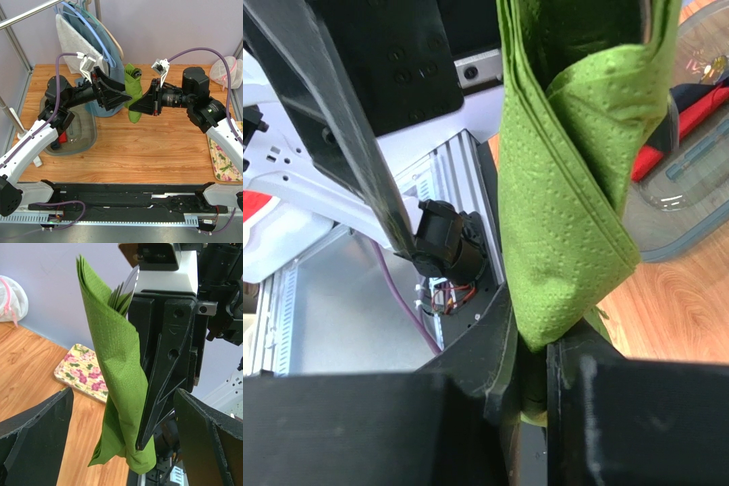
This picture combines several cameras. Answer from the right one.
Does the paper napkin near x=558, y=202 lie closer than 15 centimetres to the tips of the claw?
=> Yes.
